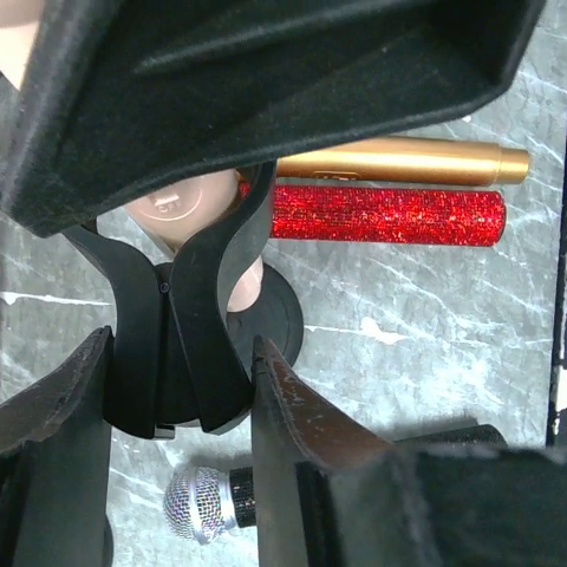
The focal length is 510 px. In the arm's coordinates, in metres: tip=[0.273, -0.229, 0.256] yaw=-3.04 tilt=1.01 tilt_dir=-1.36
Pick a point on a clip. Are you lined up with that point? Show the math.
Clip: at (201, 272)
Spot straight below the gripper: (189, 346)
Gap right in the image ≈ 0.008 m
Gap up in the image ≈ 0.018 m
Image right, in the arm's axes = (cos(yaw), sin(yaw)) = (cos(-3.04), sin(-3.04)) = (-0.995, -0.101)
Image up, in the arm's axes = (-sin(yaw), cos(yaw)) = (0.101, -0.995)
Move = gap right × image right + gap up × image up = 0.008 × (-0.995, -0.101) + 0.018 × (0.101, -0.995) = (-0.006, -0.019) m
Target = tip + move = (0.273, -0.229) + (-0.006, -0.019) = (0.267, -0.248) m
Distance to move = √((-0.006)² + (-0.019)²) = 0.01992 m
Lined up (within 0.02 m)? 0.01992 < 0.02, so yes
